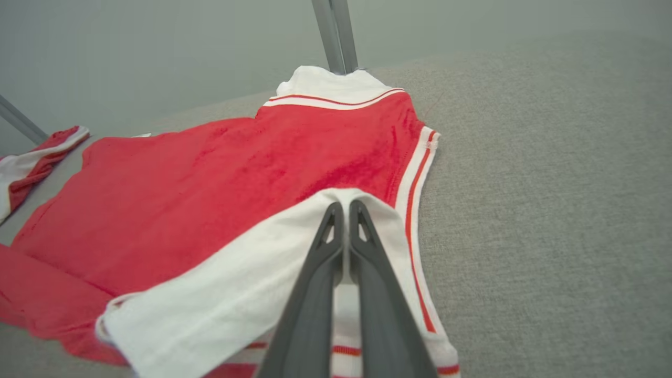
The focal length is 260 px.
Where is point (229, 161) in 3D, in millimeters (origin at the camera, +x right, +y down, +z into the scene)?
(-103, -26, 250)

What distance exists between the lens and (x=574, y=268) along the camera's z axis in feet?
0.44

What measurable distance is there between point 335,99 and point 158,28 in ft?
1.94

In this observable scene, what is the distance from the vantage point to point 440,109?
24.7 centimetres

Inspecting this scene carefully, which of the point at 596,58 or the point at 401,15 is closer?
the point at 596,58

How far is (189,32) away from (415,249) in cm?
71.9

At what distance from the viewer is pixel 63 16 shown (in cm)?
55.8

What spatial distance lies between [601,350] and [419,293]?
0.09 m

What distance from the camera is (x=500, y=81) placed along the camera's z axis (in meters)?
0.26

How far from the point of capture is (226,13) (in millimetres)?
570

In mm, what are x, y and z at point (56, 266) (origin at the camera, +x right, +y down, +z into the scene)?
(-247, 70, 217)

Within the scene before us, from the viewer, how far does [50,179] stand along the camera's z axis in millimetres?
352

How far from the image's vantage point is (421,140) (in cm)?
20.6

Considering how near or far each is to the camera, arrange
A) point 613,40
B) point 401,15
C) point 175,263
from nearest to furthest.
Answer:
point 175,263 < point 613,40 < point 401,15

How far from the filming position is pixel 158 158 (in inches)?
11.67

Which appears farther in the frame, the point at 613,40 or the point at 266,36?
the point at 266,36

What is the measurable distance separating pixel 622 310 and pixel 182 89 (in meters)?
0.88

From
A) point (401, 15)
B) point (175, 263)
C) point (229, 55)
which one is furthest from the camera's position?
point (229, 55)

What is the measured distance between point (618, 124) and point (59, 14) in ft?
3.30

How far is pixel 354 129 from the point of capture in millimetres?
235

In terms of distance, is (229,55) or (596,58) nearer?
(596,58)

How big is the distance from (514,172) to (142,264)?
0.28 metres

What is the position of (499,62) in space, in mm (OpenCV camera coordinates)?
(189, -146, 293)
